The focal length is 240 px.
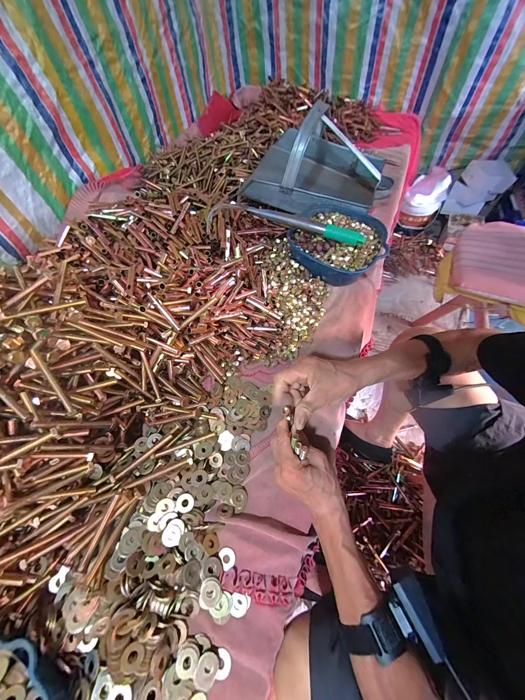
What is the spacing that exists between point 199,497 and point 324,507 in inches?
7.25

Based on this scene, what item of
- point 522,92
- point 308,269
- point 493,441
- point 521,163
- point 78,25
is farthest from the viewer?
point 521,163

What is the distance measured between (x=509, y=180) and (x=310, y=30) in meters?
1.12

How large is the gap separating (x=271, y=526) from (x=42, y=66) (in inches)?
47.16

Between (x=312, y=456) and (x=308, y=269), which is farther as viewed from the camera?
(x=308, y=269)

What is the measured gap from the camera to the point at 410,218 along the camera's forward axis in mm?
1355

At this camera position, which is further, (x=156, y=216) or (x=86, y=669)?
(x=156, y=216)

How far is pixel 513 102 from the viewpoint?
42.42 inches

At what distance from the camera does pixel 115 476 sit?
37.4 cm

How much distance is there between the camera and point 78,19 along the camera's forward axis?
2.247 feet

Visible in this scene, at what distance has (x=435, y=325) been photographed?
107.1cm

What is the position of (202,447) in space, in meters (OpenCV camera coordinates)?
(-0.099, 0.161, 0.403)

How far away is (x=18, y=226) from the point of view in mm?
710

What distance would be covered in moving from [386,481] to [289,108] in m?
1.45

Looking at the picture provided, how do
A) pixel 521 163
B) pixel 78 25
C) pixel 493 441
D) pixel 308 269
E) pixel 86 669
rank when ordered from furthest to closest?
pixel 521 163 → pixel 78 25 → pixel 308 269 → pixel 493 441 → pixel 86 669

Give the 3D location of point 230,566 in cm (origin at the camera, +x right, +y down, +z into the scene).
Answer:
(-4.4, 30.1, 33.9)

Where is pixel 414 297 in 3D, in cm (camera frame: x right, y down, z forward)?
(72.8, -25.1, 117.1)

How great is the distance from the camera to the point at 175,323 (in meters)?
0.46

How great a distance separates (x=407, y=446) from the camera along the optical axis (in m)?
0.82

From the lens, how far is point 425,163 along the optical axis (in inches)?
53.13

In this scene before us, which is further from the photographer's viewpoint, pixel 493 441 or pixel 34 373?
pixel 493 441

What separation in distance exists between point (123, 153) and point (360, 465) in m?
1.38

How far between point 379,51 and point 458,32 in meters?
0.28
